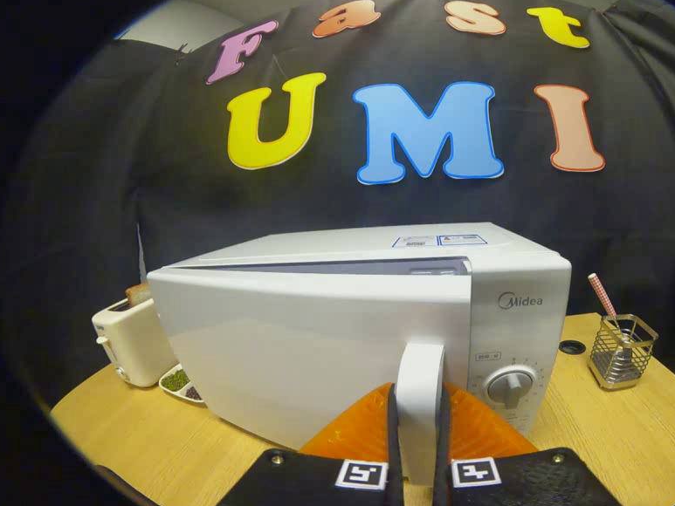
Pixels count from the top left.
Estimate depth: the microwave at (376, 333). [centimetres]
Estimated at 14.1 cm.

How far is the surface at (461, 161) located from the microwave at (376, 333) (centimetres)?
Roughly 56.0 cm in a straight line.

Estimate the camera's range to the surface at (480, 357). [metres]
It's about 0.170 m away.

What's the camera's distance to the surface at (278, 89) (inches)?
Close to 27.6 in.

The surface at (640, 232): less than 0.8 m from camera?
Yes.

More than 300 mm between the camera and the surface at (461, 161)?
Yes.

